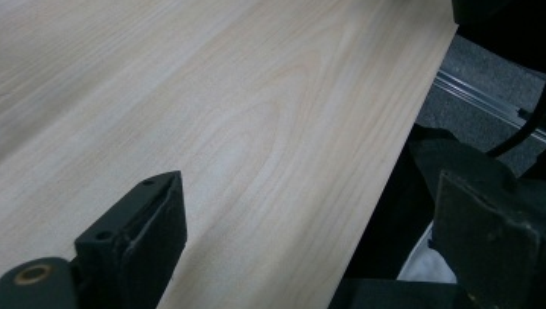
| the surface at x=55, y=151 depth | 12.9 centimetres |
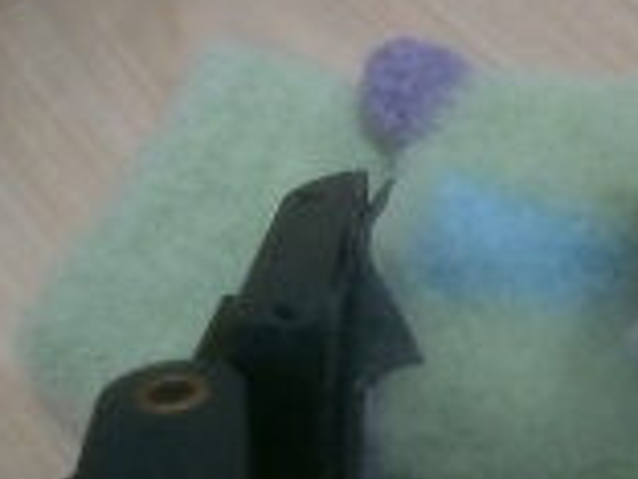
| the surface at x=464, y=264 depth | 9.8 centimetres |
